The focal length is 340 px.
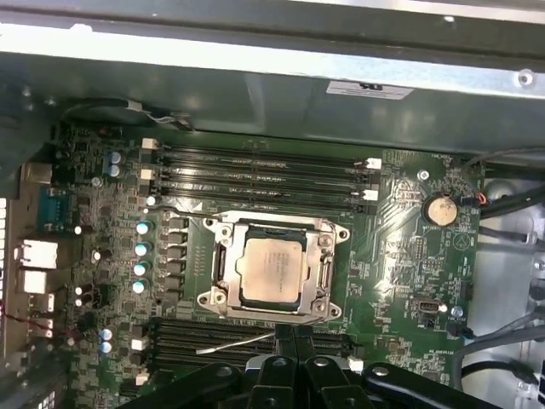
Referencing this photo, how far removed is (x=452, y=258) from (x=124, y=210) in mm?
235

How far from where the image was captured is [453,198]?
0.234 m

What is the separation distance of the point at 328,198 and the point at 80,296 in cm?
18.6

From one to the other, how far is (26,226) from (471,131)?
27.1 centimetres

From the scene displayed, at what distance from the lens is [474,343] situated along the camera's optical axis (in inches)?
8.42

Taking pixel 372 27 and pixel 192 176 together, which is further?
pixel 192 176

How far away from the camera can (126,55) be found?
0.087 metres

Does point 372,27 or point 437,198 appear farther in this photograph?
point 437,198

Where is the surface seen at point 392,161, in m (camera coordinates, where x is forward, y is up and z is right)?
(0.236, 0.033, 0.085)

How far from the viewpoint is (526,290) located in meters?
0.252

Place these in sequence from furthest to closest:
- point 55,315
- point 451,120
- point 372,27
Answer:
1. point 55,315
2. point 451,120
3. point 372,27

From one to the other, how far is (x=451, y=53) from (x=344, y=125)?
0.337ft

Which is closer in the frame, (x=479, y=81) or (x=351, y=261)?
(x=479, y=81)

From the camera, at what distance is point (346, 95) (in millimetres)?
136

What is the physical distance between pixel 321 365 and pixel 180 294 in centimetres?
15.0

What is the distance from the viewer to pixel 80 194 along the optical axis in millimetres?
238

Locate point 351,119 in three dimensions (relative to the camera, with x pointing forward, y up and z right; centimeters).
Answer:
(17.5, 4.6, 4.2)

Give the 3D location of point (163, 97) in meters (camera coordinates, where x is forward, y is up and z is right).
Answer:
(0.173, 0.057, -0.055)

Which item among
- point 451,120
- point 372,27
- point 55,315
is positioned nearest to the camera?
point 372,27

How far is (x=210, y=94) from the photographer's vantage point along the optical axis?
0.518 ft

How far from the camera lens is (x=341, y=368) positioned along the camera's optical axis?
0.109 m

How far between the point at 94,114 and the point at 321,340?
0.213 metres

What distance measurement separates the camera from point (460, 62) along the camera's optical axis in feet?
0.286
